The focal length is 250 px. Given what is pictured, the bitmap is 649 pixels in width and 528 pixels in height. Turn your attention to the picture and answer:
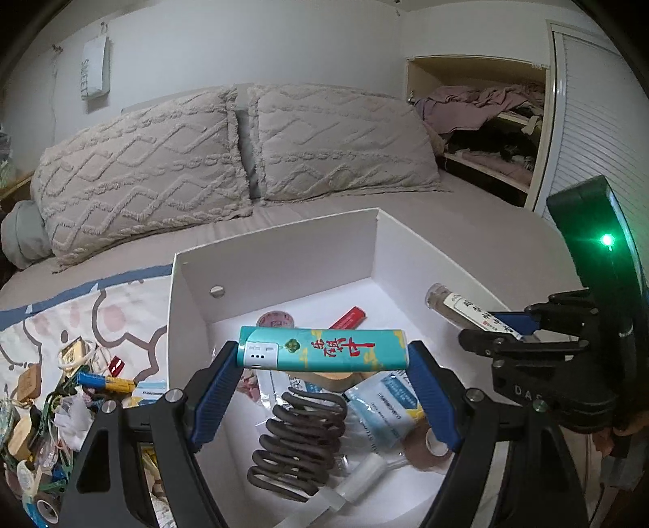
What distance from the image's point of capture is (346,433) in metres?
0.19

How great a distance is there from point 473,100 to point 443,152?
1.028 ft

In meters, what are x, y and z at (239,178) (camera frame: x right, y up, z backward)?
(-0.222, 0.269, -0.605)

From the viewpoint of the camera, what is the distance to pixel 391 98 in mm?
735

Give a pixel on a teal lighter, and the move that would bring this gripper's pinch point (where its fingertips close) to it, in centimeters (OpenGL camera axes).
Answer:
(323,350), offset (0.1, 0.3, 2.4)

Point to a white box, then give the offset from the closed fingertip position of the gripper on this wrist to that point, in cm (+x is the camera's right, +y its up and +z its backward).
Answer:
[284, 260], offset (-4.5, 5.7, -17.1)

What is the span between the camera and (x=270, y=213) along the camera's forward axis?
0.62 meters

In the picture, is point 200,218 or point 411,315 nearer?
point 411,315

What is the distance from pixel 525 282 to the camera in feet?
1.27

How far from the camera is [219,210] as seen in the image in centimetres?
59.5

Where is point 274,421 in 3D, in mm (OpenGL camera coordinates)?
(-38, -113, -173)

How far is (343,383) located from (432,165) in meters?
0.86

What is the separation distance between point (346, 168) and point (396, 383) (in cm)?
62.6

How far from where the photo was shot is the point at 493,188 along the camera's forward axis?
2.671 ft

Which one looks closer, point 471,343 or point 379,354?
point 379,354

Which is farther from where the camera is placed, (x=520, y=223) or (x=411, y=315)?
(x=520, y=223)

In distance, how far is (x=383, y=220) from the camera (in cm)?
30.7

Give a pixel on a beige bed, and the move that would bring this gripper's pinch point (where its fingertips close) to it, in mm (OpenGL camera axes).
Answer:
(467, 228), offset (381, 168, -434)

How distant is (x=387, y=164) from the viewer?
2.361 ft

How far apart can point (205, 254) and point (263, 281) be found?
0.268ft
